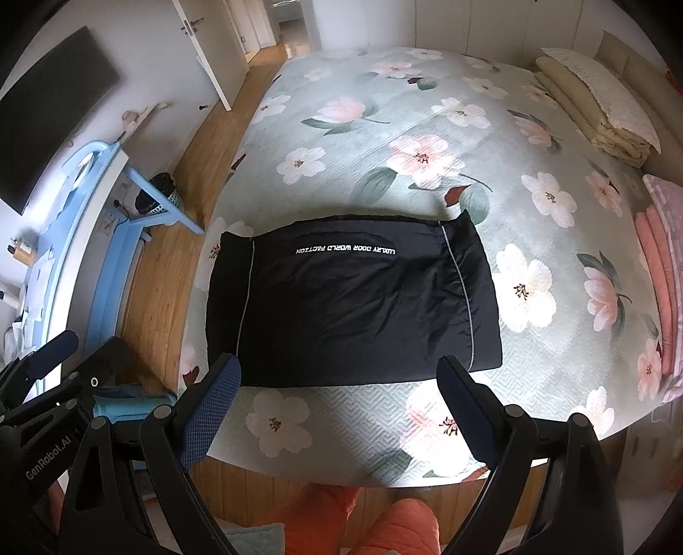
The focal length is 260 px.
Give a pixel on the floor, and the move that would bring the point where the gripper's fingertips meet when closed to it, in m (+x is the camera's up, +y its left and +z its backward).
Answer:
(205, 141), offset (1.193, 1.086, -1.557)

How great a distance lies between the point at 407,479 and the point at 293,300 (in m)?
0.40

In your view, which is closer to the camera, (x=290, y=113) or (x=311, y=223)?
(x=311, y=223)

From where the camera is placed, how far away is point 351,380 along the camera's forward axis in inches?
16.02

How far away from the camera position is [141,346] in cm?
112.7

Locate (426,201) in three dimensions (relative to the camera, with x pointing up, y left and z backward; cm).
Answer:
(19.7, -20.3, -57.4)

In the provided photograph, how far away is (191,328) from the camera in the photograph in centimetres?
55.0

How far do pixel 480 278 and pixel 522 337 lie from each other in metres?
0.18

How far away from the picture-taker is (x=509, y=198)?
55.6 cm

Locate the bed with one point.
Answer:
(427, 128)

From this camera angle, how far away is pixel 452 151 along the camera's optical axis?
24.60 inches

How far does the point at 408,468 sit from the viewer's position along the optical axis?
392 millimetres

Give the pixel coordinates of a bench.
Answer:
(107, 179)

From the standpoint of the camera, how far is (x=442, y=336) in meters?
0.39

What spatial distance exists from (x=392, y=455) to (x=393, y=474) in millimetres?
44

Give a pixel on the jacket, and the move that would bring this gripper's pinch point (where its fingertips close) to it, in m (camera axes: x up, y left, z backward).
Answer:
(350, 299), offset (0.013, -0.016, -0.288)

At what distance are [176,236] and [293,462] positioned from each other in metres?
1.45

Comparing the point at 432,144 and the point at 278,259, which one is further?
the point at 432,144

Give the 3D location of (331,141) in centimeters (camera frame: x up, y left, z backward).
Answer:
(41.5, 2.4, -67.9)

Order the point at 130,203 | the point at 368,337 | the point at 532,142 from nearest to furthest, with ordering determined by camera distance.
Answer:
the point at 368,337 < the point at 532,142 < the point at 130,203

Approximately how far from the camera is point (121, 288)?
1.04 m
